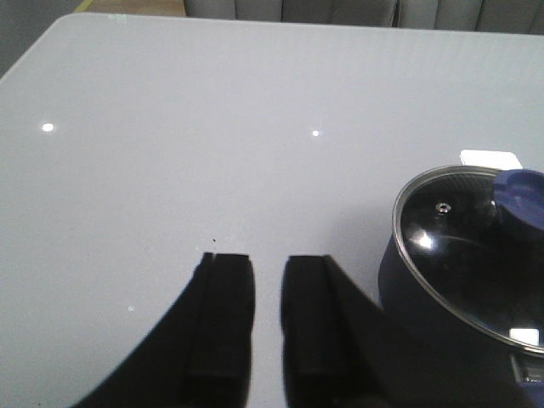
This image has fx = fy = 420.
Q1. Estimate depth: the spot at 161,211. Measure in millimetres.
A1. 445

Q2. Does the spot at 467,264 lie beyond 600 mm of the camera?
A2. nope

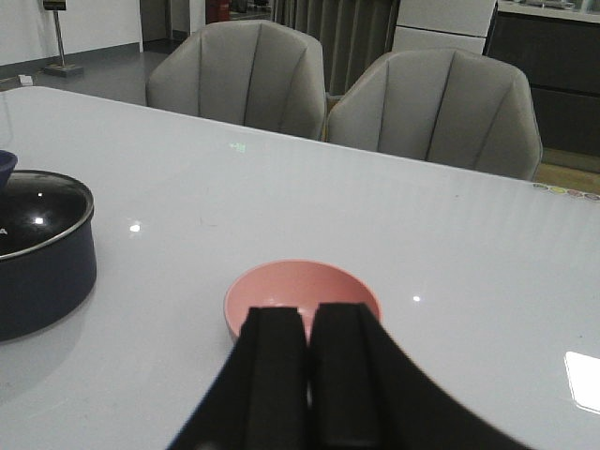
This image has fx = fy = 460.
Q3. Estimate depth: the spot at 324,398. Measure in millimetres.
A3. 82

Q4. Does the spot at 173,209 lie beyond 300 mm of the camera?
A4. yep

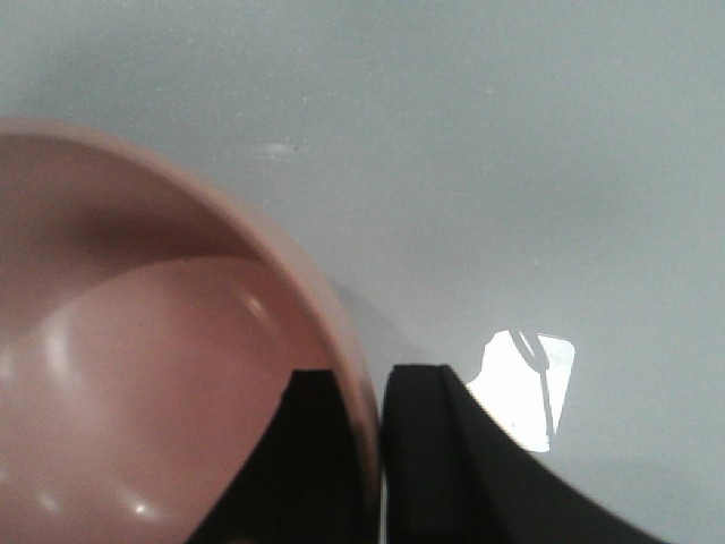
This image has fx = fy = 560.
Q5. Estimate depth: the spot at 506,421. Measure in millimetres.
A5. 177

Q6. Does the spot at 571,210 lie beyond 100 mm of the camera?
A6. yep

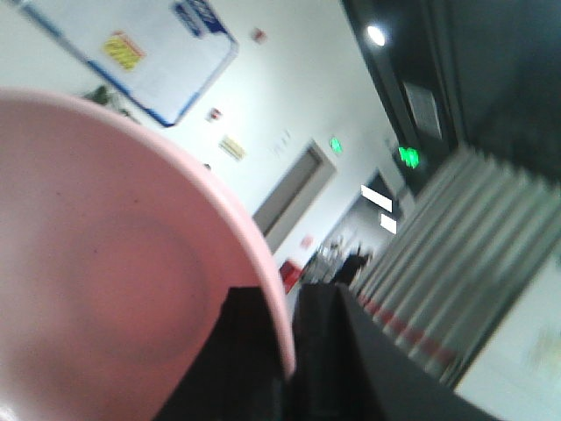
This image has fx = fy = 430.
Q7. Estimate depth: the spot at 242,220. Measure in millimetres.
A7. 96

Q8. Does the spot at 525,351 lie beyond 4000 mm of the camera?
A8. nope

